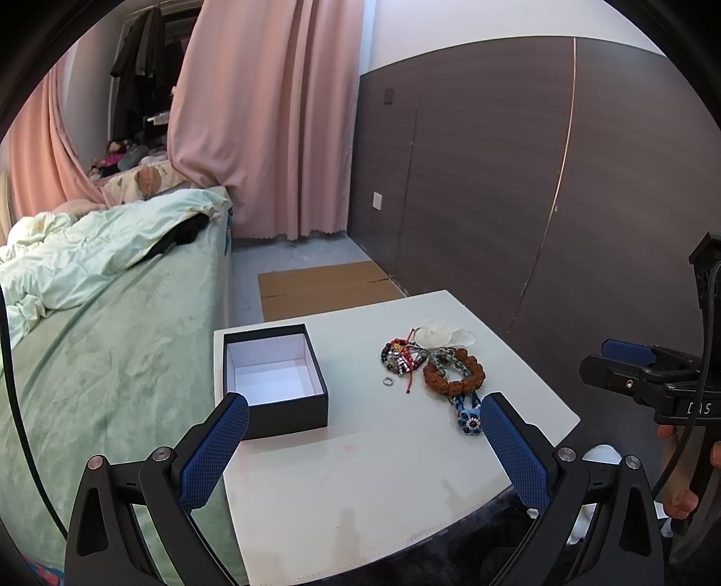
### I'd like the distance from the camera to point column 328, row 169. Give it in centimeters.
155.2 centimeters

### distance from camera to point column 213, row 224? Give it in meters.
0.831 meters

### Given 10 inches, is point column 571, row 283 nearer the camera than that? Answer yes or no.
no

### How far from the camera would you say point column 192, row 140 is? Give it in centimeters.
108.2 centimeters

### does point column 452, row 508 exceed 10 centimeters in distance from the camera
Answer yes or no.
yes

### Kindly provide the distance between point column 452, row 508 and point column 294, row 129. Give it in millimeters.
1720 millimeters

